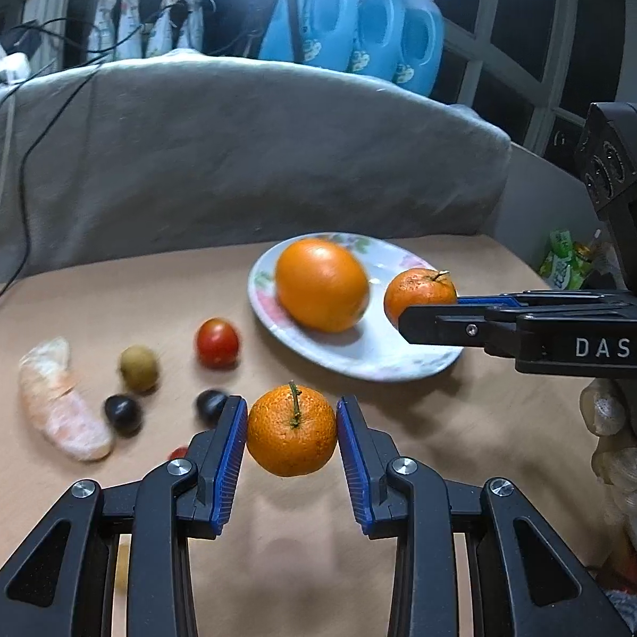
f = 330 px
Input: What's the actual width across the tomato, in cm? Answer in JSON.
Output: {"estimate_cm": 3.0}
Input: Which lies at the greater depth: the orange or the brown round fruit? Answer in JSON.
Output: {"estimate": "orange"}
Input: Report the depth value at the small mandarin. Use cm. Answer in JSON.
Output: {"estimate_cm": 10.9}
Input: Work out which of the grey blanket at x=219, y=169 and the tomato is closer to the camera. Answer in JSON.
Output: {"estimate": "tomato"}
Input: Determine the physical width of the orange. Use cm. Answer in JSON.
Output: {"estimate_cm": 6.8}
